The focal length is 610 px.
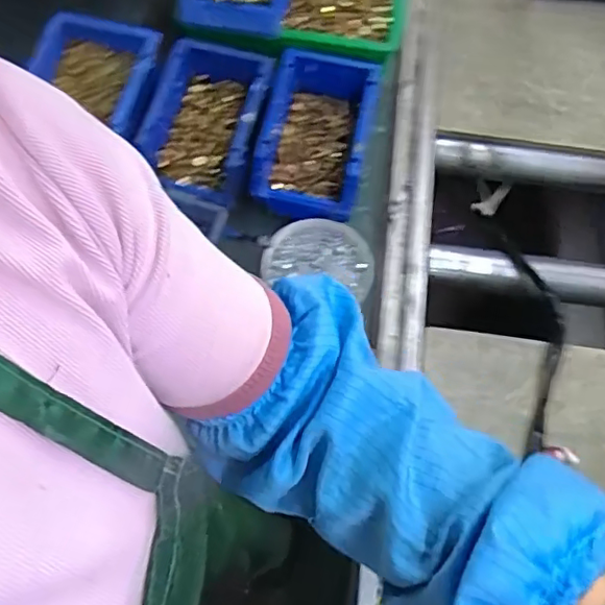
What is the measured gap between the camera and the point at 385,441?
0.29m

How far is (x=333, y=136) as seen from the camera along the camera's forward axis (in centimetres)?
63.7

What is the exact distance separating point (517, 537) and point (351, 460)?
0.276 feet

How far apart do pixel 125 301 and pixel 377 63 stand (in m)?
0.48

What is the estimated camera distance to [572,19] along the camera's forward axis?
778 mm

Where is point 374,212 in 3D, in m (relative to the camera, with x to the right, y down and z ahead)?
(0.080, -0.100, 0.664)

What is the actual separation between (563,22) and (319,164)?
42.2 cm

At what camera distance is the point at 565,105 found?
730mm

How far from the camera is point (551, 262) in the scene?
26.28 inches

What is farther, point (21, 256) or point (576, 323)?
point (576, 323)

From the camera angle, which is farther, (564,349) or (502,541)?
(564,349)

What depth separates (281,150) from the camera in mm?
627

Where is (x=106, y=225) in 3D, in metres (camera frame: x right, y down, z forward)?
(-0.073, -0.029, 0.227)

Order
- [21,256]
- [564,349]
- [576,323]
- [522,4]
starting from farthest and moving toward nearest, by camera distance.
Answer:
[522,4], [576,323], [564,349], [21,256]

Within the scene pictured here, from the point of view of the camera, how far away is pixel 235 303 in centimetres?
29.1

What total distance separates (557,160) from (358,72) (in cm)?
27.3

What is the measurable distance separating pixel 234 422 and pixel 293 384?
3.9 cm

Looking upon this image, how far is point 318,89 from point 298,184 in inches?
4.45

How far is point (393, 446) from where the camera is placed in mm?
293

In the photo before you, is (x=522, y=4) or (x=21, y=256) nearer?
(x=21, y=256)

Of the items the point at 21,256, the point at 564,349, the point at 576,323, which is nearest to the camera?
the point at 21,256

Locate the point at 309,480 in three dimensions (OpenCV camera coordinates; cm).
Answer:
(0.4, 9.2, 32.2)

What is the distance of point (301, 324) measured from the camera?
0.32 m
